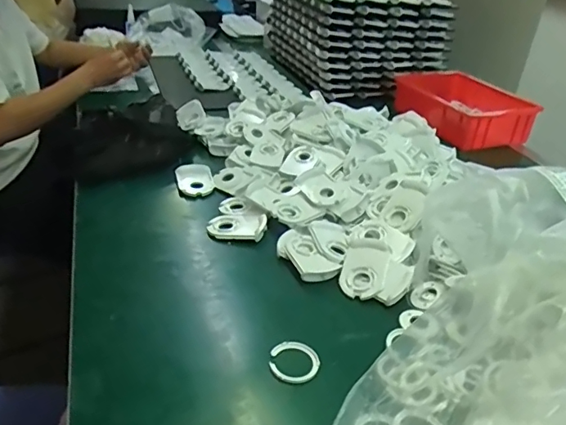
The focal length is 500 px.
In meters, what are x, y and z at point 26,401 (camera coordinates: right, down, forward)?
(-0.601, 0.443, 1.171)

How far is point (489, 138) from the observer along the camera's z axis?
3.628ft

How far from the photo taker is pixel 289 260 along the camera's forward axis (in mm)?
667

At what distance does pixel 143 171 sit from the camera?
85.2cm

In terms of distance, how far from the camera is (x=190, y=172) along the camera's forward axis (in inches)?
34.04

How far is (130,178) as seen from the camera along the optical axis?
0.841 metres

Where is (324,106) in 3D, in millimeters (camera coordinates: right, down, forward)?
(88, -225, 1060)

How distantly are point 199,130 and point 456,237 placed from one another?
59.0cm

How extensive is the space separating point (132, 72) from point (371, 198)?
2.767ft

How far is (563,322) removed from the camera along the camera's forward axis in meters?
0.429

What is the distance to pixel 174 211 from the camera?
776mm

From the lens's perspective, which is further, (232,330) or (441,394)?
(232,330)

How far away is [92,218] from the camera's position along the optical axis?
2.365ft

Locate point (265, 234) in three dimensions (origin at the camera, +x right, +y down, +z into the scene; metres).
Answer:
(-0.025, 0.032, 0.722)

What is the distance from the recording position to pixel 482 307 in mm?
438

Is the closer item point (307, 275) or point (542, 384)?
point (542, 384)

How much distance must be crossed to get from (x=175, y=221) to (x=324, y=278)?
0.807ft

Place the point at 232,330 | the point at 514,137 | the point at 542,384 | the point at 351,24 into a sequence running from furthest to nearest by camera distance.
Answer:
the point at 351,24
the point at 514,137
the point at 232,330
the point at 542,384

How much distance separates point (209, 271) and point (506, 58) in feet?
4.531

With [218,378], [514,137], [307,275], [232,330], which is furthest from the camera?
[514,137]

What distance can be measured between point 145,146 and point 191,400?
512mm

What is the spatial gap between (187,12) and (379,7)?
710 mm

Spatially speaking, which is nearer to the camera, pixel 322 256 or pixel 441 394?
pixel 441 394
